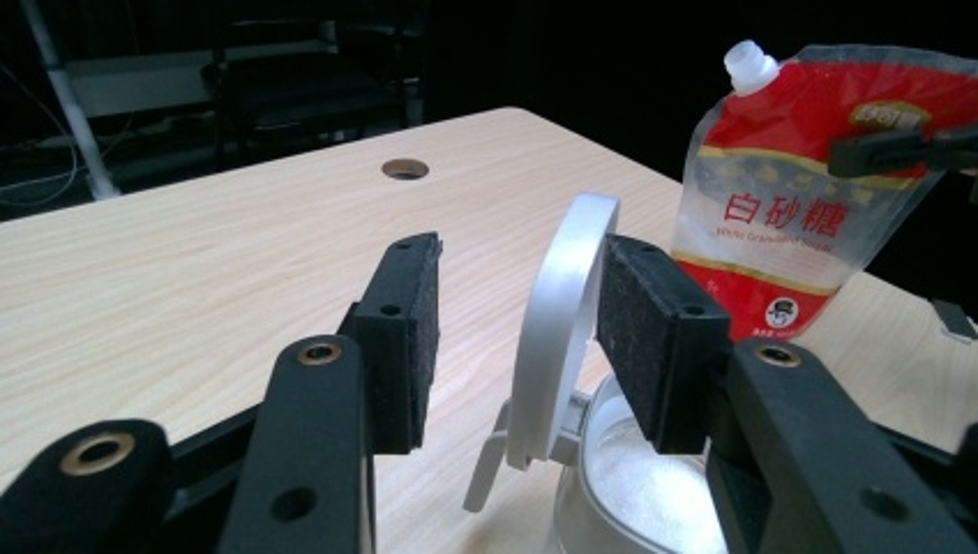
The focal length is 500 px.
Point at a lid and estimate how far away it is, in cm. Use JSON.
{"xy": [561, 305], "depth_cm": 11.5}
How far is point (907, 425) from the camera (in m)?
0.33
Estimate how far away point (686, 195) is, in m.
0.33
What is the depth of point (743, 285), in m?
0.34
